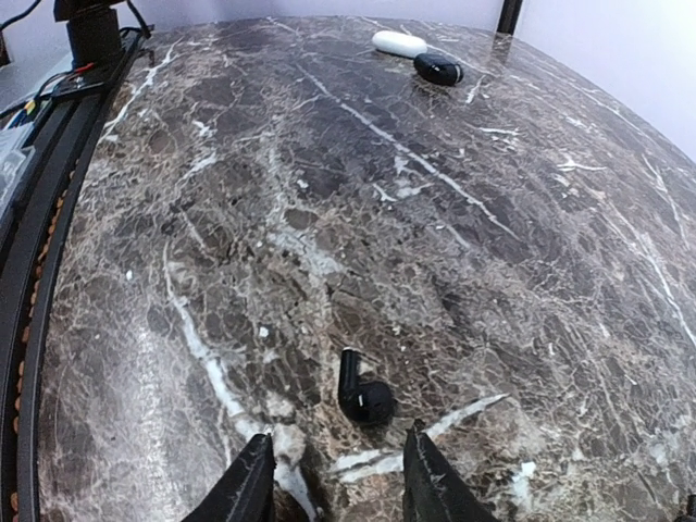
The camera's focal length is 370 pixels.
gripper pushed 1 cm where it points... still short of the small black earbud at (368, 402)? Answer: Yes
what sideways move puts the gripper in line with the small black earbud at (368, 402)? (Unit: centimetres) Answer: Right by 1.0 cm
